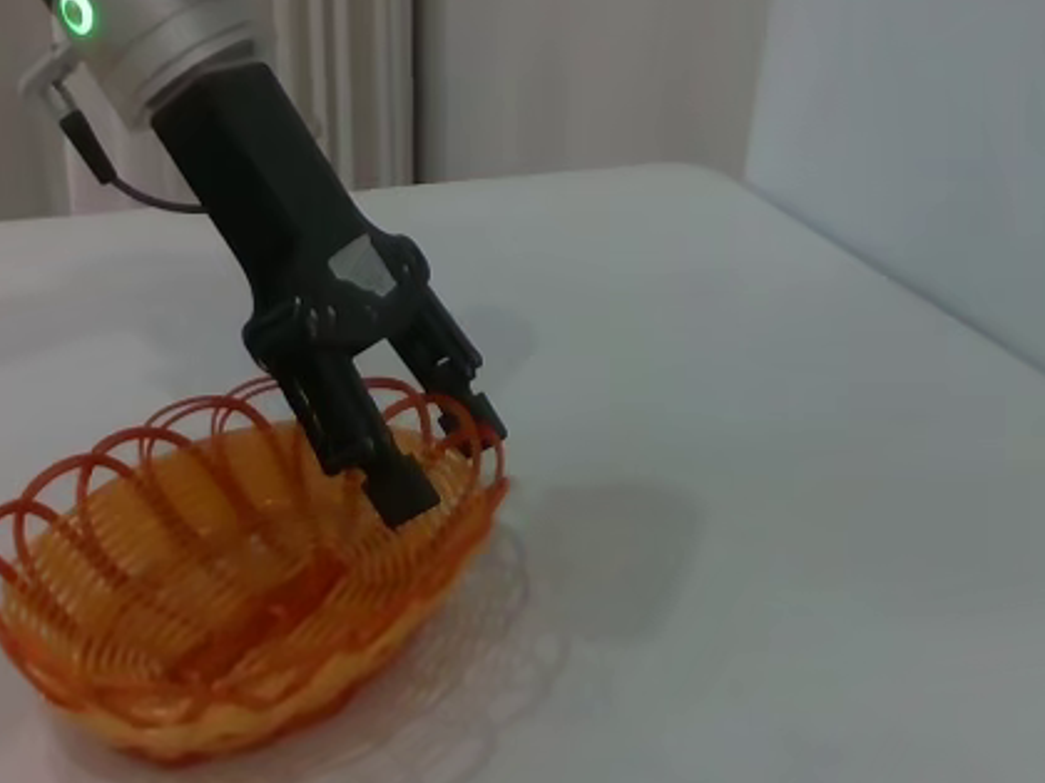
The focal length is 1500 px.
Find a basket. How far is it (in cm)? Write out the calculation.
Pixel: (192, 590)
Edges: (25, 673), (481, 445)
Apparent size = sqrt((481 - 25)^2 + (673 - 445)^2) = 510 px
True size: about 14.7 cm
Depth = focal length * true size / apparent size = 1500 * 14.7 / 510 = 43.2 cm
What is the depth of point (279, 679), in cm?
38.5
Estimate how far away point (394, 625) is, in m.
0.40
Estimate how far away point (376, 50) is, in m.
1.87
